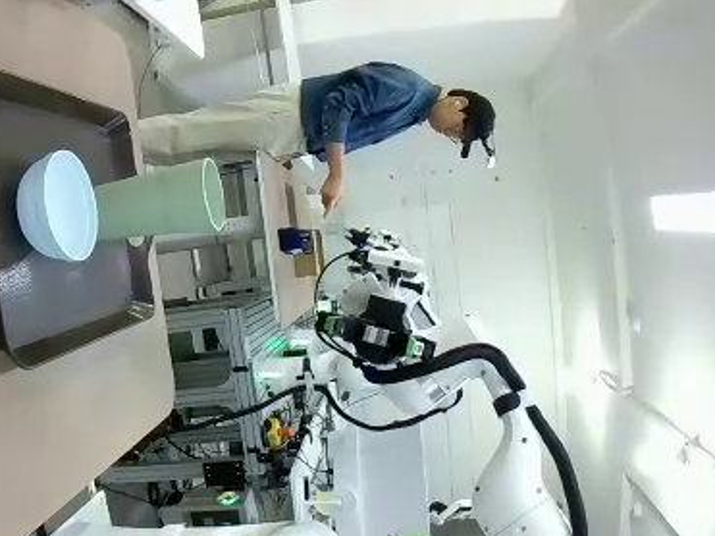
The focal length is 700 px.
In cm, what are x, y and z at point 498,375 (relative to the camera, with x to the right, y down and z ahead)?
(20.8, 15.3, 100.7)

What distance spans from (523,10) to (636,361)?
198.4cm

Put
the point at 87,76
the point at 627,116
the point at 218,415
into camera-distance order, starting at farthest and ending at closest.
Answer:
the point at 627,116
the point at 218,415
the point at 87,76

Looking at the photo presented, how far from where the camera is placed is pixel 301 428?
8.765ft

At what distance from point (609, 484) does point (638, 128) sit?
81.25 inches

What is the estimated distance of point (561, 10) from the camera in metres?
3.690

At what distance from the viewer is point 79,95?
0.830 m

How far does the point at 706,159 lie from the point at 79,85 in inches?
97.24

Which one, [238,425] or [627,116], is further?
[627,116]

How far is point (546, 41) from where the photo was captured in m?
3.997

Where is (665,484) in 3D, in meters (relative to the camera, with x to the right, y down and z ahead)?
(1.538, 1.005, 3.094)

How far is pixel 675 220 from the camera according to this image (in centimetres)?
290.8

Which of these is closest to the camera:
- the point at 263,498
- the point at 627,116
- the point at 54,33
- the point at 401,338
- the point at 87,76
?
the point at 54,33

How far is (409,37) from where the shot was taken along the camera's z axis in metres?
3.798

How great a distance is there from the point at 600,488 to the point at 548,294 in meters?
1.318

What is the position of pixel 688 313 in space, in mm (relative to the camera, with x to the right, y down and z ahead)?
(1459, 162, 2841)

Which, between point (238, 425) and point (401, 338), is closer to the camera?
point (401, 338)

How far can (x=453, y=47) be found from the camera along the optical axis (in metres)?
3.970

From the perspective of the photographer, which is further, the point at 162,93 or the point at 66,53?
the point at 162,93

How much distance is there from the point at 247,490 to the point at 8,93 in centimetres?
221.4

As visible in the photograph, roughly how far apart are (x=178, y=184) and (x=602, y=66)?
3.218 m

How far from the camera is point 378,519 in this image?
2.488 meters

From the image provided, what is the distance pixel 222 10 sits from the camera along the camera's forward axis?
3504 mm
